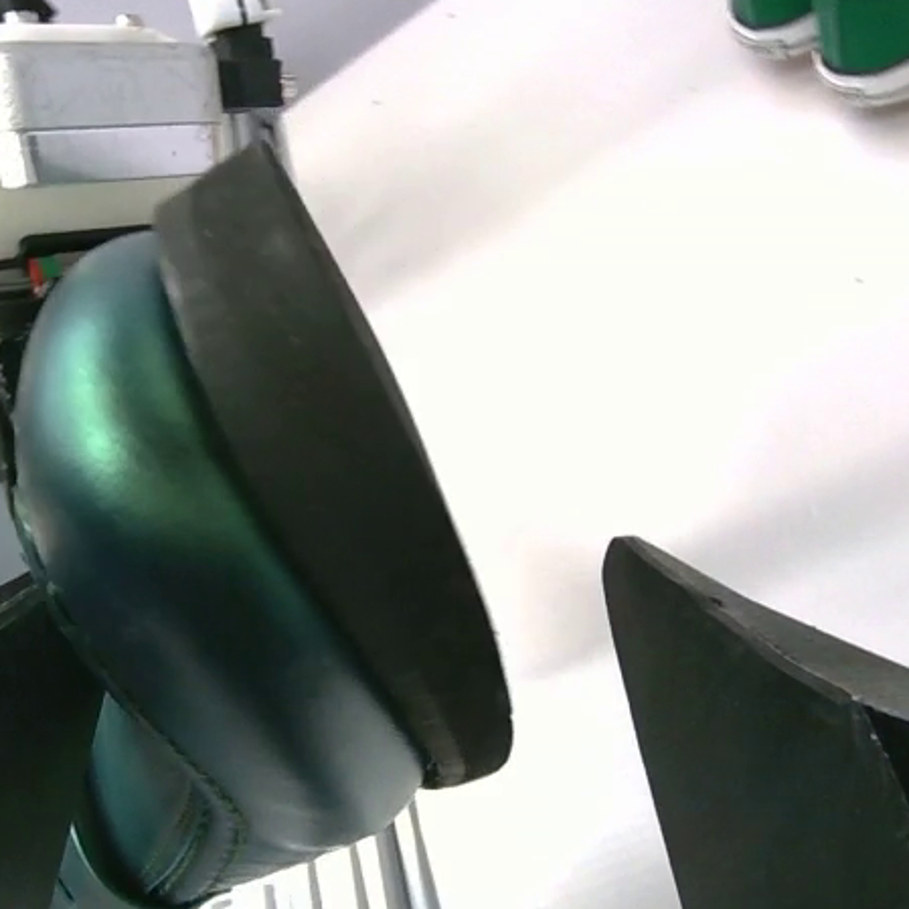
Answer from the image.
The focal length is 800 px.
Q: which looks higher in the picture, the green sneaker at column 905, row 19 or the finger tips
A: In the picture, the green sneaker at column 905, row 19 appears higher than the finger tips.
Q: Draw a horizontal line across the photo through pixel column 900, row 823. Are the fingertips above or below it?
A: In the photo, the fingertips are above pixel column 900, row 823.
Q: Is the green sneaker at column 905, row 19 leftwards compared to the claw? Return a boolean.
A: False
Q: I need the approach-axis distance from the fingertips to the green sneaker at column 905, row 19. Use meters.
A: Around 0.318 meters forward.
